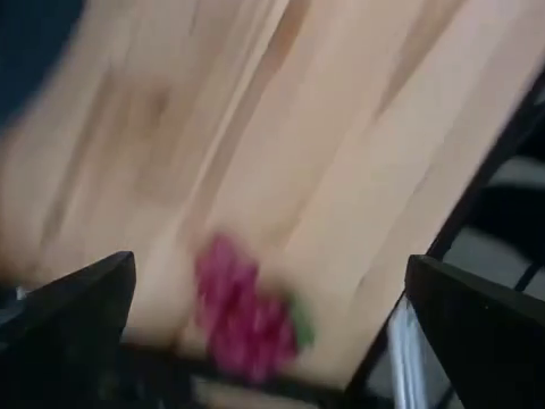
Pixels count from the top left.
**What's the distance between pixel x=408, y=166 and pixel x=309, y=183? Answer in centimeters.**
10.0 centimeters

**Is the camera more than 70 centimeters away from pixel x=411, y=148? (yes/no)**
no

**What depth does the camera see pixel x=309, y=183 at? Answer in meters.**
0.318 meters

